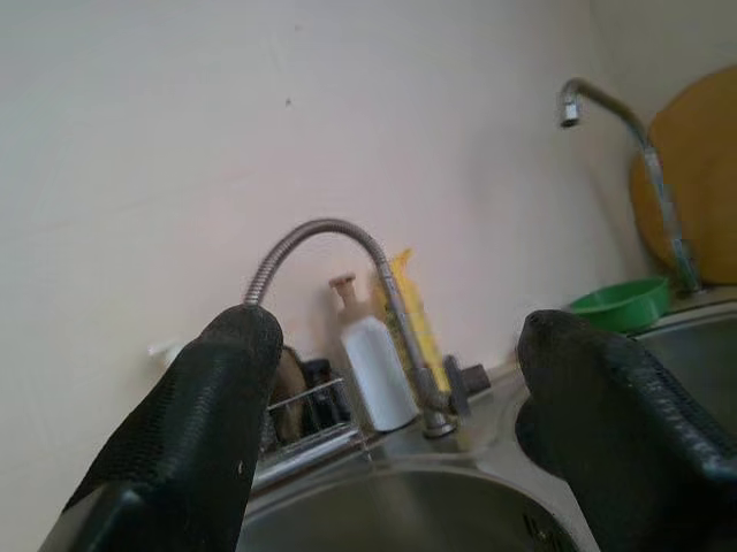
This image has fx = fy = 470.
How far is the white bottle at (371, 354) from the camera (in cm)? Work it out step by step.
Physical size: about 18.8 cm
Endpoints: (342, 276), (398, 427)
Size in pixels = sqrt((398 - 342)^2 + (427 - 276)^2) = 161 px
Depth = focal length * physical size / size in pixels = 470 * 18.8 / 161 = 54.9 cm
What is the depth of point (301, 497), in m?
0.46
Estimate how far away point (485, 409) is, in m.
0.53
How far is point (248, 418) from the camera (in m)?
0.08
